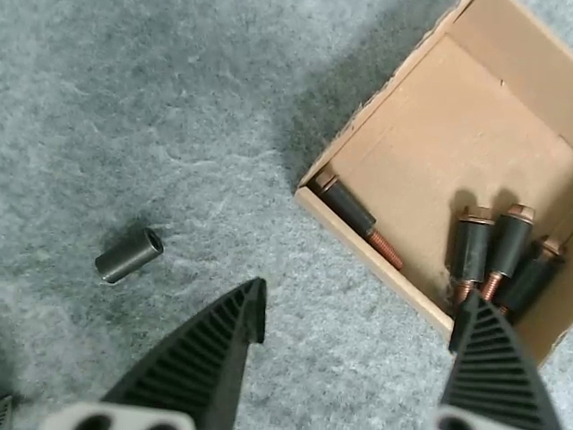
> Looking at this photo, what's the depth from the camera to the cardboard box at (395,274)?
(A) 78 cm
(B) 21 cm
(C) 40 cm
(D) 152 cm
(B) 21 cm
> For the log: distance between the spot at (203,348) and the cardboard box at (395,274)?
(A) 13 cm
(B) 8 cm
(A) 13 cm
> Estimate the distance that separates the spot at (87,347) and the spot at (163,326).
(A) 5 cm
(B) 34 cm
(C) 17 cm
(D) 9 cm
(A) 5 cm
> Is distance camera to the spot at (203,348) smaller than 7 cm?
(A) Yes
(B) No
(B) No
